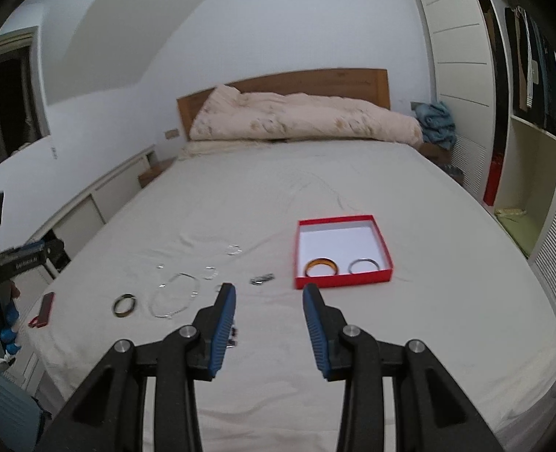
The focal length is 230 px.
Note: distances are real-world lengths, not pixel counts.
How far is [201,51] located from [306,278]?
2.048m

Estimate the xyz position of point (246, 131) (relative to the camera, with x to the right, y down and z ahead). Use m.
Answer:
(-0.209, -0.639, 1.425)

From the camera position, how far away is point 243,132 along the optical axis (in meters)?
1.432

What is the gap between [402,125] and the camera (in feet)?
3.874

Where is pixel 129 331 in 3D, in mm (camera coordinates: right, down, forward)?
(-337, 240, 391)

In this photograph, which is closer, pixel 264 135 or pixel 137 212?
pixel 137 212

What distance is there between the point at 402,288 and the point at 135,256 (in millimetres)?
762

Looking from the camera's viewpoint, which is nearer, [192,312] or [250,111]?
[192,312]

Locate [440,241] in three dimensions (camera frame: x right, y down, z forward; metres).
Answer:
(0.435, 0.040, 0.486)

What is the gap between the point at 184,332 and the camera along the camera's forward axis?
2.81 inches

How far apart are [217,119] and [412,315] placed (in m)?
1.644

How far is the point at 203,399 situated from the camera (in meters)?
0.272

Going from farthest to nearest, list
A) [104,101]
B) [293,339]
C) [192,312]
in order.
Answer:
1. [104,101]
2. [192,312]
3. [293,339]

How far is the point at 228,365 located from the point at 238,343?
4.8cm

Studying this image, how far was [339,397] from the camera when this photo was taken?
0.842ft

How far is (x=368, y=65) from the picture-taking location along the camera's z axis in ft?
4.518

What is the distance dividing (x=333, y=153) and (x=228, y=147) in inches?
29.47

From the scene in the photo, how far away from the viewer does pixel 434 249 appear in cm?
46.8

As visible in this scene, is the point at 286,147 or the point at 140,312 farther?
the point at 286,147

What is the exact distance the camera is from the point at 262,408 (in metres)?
0.258

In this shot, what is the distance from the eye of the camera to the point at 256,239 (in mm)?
615

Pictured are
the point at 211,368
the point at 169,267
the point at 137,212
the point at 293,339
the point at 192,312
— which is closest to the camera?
the point at 211,368

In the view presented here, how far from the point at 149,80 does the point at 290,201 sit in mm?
2040
